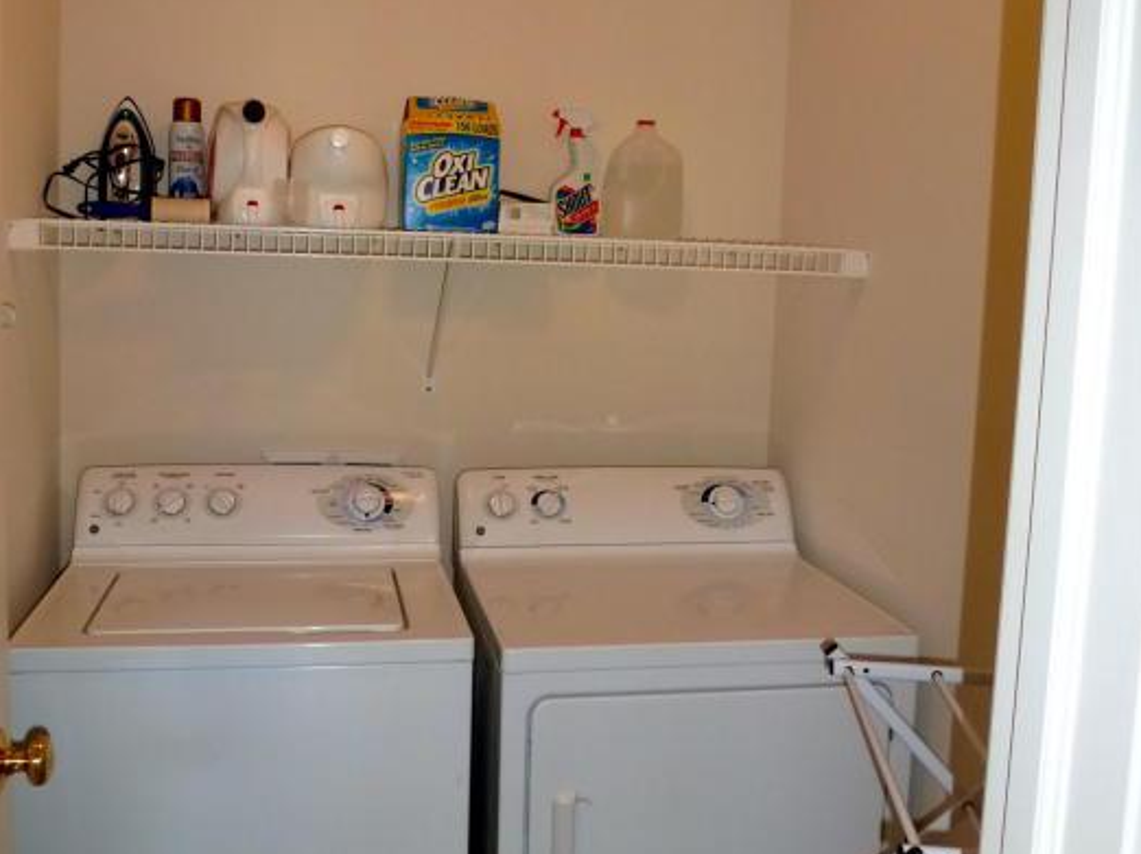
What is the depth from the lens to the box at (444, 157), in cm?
213.0
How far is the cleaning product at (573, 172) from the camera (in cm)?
220.0
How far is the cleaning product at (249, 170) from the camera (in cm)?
211.1
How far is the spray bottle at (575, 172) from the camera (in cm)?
220.0
